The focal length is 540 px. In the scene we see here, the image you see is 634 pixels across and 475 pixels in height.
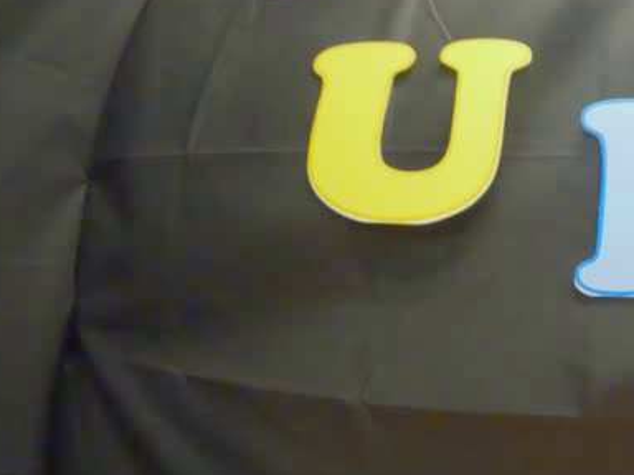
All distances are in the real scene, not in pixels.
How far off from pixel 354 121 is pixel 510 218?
30.1 centimetres

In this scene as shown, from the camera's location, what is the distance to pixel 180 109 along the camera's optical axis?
3.300ft

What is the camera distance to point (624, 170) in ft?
1.987

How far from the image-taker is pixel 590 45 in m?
0.651

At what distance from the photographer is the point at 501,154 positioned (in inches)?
27.31

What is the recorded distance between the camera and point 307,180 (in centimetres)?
83.4

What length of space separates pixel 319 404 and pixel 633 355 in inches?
18.74

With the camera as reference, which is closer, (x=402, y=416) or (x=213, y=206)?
(x=402, y=416)

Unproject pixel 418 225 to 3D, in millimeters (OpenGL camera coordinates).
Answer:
(144, 20, -739)

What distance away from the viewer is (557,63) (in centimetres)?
67.1

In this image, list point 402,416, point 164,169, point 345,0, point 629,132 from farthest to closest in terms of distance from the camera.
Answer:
point 164,169 > point 345,0 > point 402,416 > point 629,132

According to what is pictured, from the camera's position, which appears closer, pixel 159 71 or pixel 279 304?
pixel 279 304

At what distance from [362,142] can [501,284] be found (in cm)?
32.0

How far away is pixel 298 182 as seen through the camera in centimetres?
84.2

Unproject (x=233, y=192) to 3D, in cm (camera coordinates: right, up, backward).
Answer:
(-14.8, 8.6, -90.5)

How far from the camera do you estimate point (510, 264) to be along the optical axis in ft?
2.202

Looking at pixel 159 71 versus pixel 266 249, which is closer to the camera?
pixel 266 249

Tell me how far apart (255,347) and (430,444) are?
0.329 meters

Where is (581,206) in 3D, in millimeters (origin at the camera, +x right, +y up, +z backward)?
(345, 50, -631)

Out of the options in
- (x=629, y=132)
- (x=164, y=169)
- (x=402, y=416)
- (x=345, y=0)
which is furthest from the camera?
(x=164, y=169)

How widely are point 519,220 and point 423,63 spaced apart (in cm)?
32.0

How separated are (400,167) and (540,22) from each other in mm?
328

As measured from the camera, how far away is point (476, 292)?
2.266 ft
